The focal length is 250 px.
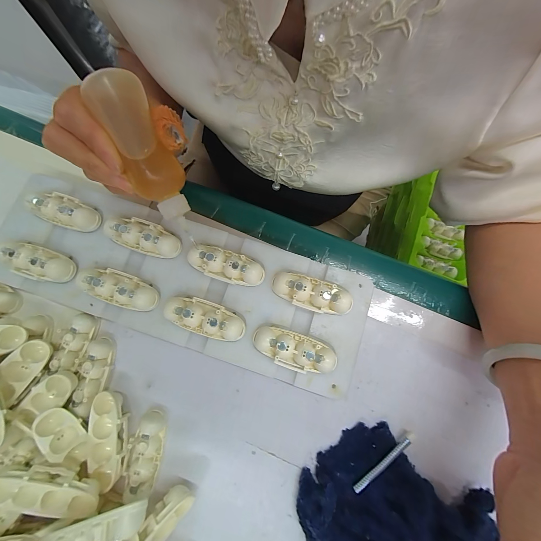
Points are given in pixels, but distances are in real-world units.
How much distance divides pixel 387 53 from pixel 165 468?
35.1 cm

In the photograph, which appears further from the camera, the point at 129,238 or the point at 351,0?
the point at 129,238

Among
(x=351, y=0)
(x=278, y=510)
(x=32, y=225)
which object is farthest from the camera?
(x=32, y=225)

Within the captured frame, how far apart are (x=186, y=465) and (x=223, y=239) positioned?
18.4 centimetres

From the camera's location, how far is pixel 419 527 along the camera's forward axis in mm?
176

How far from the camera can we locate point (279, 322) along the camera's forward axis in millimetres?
200

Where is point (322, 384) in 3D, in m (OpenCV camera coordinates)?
(0.039, 0.087, 0.191)

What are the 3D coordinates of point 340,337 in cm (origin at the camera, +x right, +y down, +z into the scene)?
(5.5, 5.3, 19.7)

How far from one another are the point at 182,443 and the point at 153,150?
218mm

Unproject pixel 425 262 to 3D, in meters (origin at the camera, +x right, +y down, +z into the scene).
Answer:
(0.219, -0.011, 0.354)

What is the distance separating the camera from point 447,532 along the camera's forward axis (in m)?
0.18

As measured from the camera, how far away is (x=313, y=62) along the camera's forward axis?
7.40 inches

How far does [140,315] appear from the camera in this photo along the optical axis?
0.20m

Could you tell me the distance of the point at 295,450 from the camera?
198mm

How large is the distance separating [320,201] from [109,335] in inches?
12.38

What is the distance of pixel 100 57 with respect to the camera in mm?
923

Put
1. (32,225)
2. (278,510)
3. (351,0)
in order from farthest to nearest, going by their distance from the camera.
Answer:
(32,225) → (278,510) → (351,0)

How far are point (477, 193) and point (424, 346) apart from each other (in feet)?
0.47

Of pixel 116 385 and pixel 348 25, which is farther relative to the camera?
pixel 116 385

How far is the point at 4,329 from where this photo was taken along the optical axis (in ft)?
0.61

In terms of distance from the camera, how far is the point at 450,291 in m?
0.22

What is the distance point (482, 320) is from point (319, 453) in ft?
0.55

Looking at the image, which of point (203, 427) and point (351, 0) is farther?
point (203, 427)
